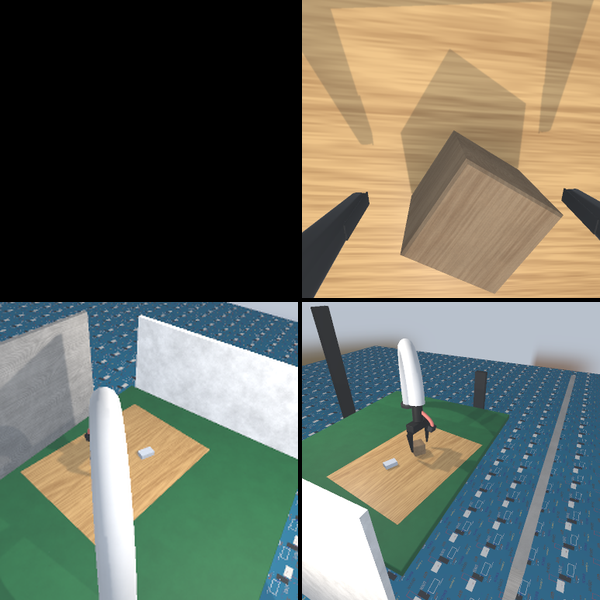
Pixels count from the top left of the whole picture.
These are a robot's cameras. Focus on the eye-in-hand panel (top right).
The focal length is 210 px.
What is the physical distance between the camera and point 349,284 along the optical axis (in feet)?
0.49

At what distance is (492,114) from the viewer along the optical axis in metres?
0.12

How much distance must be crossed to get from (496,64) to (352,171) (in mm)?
103

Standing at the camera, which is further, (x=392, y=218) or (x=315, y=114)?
(x=392, y=218)

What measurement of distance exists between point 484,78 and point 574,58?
2.04 inches

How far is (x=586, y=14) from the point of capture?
10.8 cm

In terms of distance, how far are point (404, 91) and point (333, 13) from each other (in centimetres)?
4.8

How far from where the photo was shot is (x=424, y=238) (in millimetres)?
83

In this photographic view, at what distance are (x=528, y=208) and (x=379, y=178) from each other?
0.09m

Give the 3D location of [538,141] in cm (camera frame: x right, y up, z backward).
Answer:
(5.5, 0.5, -12.8)

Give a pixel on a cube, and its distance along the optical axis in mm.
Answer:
(475, 216), 82 mm

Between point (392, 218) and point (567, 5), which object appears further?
point (392, 218)

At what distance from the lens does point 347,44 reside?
10.3 cm

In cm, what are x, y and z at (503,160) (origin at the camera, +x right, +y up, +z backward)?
(3.3, -0.7, -13.0)

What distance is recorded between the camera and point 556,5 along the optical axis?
0.11 m

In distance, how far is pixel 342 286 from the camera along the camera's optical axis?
150 millimetres

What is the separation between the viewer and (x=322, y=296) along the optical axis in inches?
5.96
